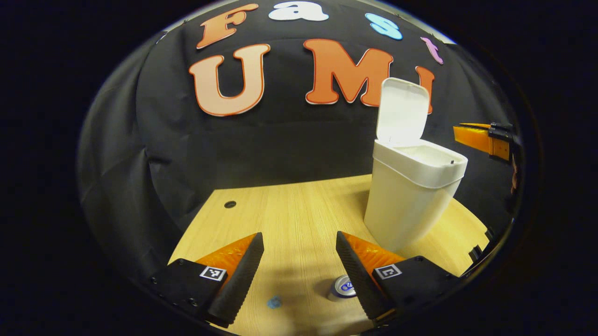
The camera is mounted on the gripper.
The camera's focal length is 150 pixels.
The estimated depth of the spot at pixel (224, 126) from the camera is 45.5 centimetres.
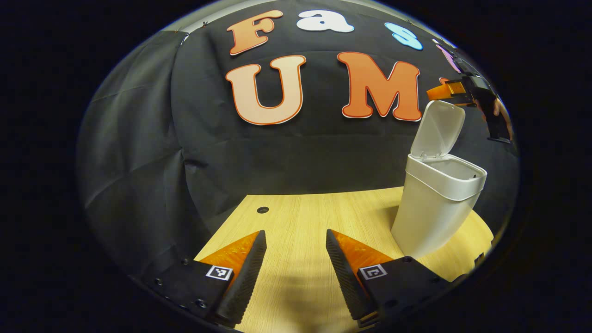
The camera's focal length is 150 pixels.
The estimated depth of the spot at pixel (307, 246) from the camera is 37.6 centimetres.
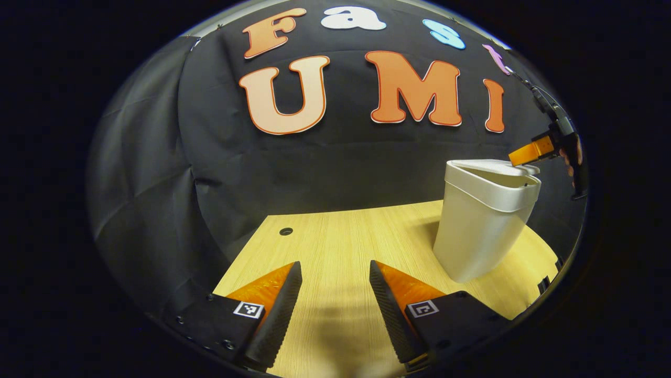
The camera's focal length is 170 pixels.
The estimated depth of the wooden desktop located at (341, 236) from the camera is 52.5 centimetres.
